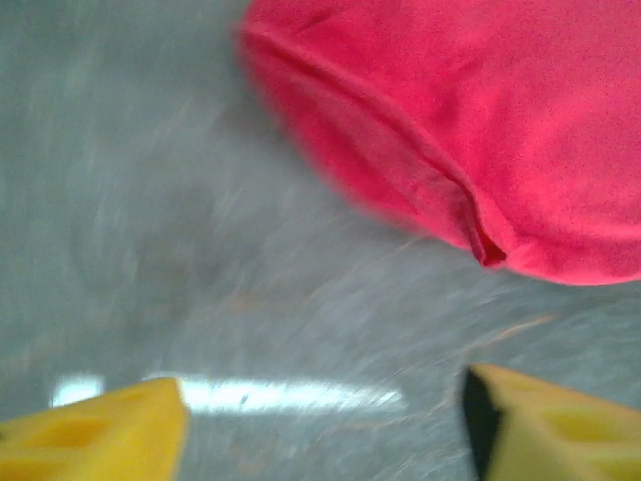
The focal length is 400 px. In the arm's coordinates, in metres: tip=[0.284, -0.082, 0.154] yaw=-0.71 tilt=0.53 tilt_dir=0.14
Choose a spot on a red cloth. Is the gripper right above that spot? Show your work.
Red cloth: at (477, 122)
Spot straight below the gripper: (234, 290)
Gap right in the picture ≈ 0.160 m
Gap up in the picture ≈ 0.102 m
Picture right, in the arm's axes = (cos(yaw), sin(yaw)) = (cos(-0.71), sin(-0.71)) = (0.758, -0.652)
Picture up, in the arm's axes = (-sin(yaw), cos(yaw)) = (0.652, 0.758)
Move = gap right × picture right + gap up × picture up = 0.160 × (0.758, -0.652) + 0.102 × (0.652, 0.758) = (0.188, -0.027) m
Goal = tip + move = (0.284, -0.082) + (0.188, -0.027) = (0.472, -0.109) m
Distance to move = √(0.188² + (-0.027)²) = 0.190 m
Lined up (within 0.02 m)? 0.190 ≥ 0.02, so no
